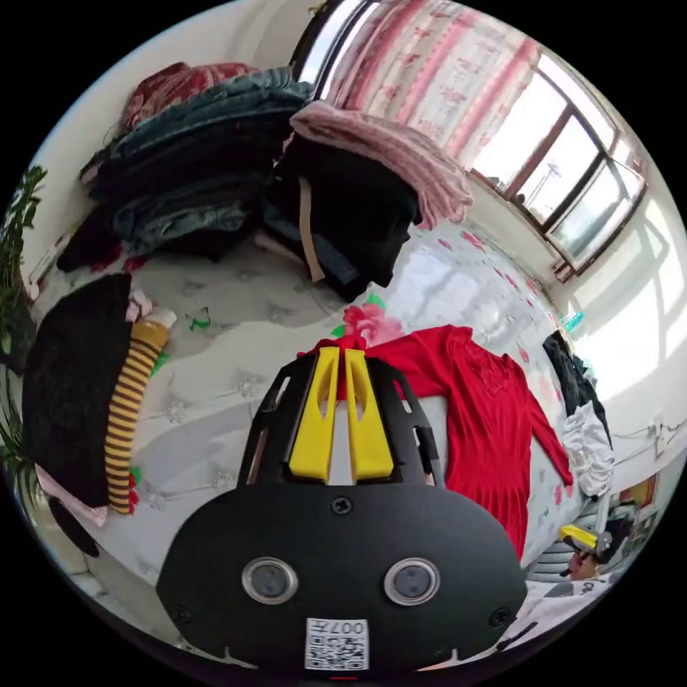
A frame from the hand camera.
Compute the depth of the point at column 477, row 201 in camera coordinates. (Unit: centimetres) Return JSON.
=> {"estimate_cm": 152.7}
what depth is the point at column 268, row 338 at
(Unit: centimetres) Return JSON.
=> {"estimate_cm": 41.7}
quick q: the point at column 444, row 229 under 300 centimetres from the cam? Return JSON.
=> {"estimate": true}
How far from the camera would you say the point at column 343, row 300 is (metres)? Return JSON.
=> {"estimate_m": 0.535}
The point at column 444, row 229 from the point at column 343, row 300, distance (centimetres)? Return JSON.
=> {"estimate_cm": 128.0}
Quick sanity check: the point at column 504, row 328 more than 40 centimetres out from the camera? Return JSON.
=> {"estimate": true}
